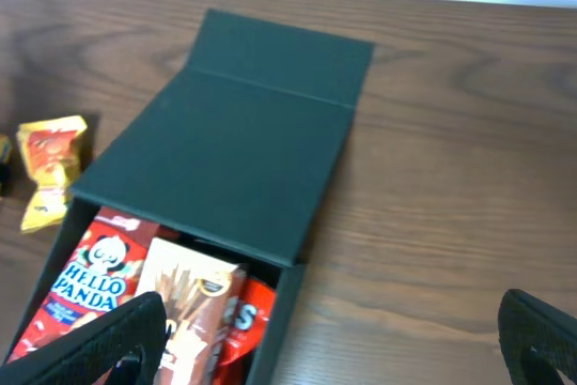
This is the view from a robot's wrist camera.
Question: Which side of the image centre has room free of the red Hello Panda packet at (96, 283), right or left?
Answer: right

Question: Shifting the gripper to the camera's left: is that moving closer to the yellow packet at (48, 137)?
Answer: yes

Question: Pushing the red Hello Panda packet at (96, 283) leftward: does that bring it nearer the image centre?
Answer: no

